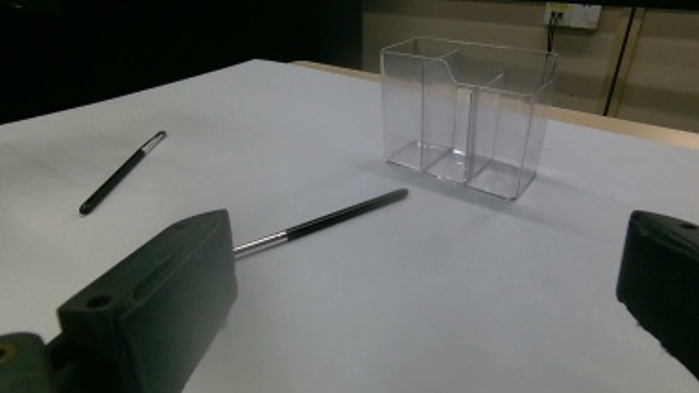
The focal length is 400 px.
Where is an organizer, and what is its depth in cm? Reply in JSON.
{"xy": [471, 115], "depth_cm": 29.5}
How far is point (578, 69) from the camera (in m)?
1.403
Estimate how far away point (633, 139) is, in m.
0.400
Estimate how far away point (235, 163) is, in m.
0.379
